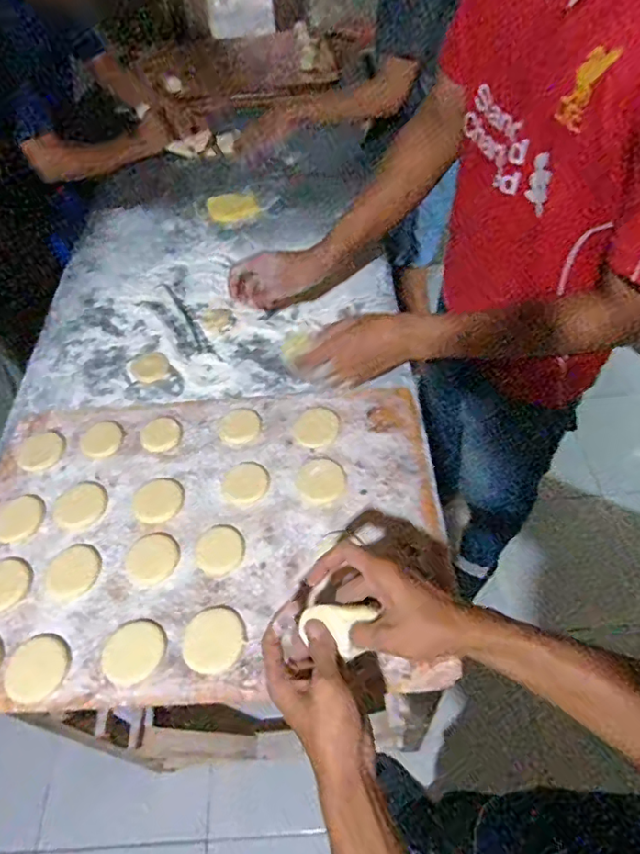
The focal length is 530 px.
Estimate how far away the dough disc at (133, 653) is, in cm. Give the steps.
Edge pixels: (133, 620), (133, 685)
Physical size ≈ 7.0 cm
Apparent size = 685 - 620 = 65 px
Depth = focal length · physical size / apparent size = 530 · 7.0 / 65 = 57.1 cm
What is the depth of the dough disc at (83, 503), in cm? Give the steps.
Edge pixels: (53, 505), (107, 505)
Physical size ≈ 7.0 cm
Apparent size = 107 - 53 = 54 px
Depth = focal length · physical size / apparent size = 530 · 7.0 / 54 = 68.7 cm
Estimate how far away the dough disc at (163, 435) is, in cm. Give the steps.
Edge pixels: (140, 434), (181, 434)
Physical size ≈ 6.0 cm
Apparent size = 181 - 140 = 41 px
Depth = focal length · physical size / apparent size = 530 · 6.0 / 41 = 77.6 cm
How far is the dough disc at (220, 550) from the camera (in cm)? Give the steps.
Edge pixels: (220, 525), (220, 576)
Physical size ≈ 6.2 cm
Apparent size = 576 - 525 = 51 px
Depth = focal length · physical size / apparent size = 530 · 6.2 / 51 = 64.4 cm
